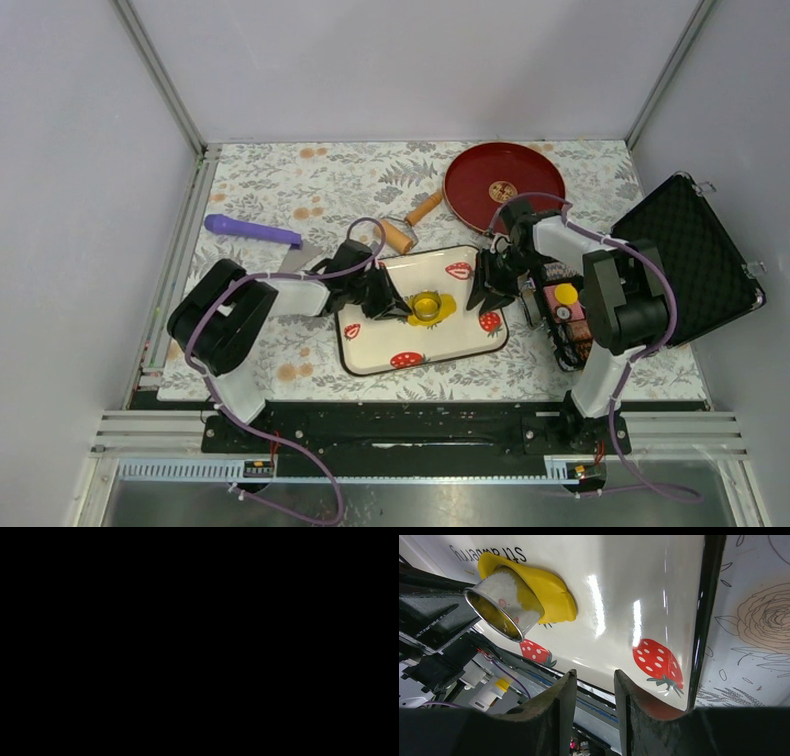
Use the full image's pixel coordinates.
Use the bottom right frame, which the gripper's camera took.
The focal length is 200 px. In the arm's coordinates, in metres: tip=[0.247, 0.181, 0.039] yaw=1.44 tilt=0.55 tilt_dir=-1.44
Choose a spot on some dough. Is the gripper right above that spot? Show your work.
Dough: pixel (547, 590)
Going straight down, the gripper lands at: (616, 639)
Gap right in the picture ≈ -0.058 m
Gap up in the picture ≈ 0.033 m
Picture right, in the arm's axes = (cos(yaw), sin(yaw)) = (cos(1.44), sin(1.44)) = (0.130, 0.991)
Picture up, in the arm's axes = (-sin(yaw), cos(yaw)) = (-0.991, 0.130)
Move = gap right × picture right + gap up × picture up = -0.058 × (0.130, 0.991) + 0.033 × (-0.991, 0.130) = (-0.040, -0.053) m
Target = tip + move = (0.247, 0.181) + (-0.040, -0.053) = (0.207, 0.128) m
Distance to move = √((-0.040)² + (-0.053)²) = 0.066 m
Lined up (within 0.02 m)? 0.066 ≥ 0.02, so no
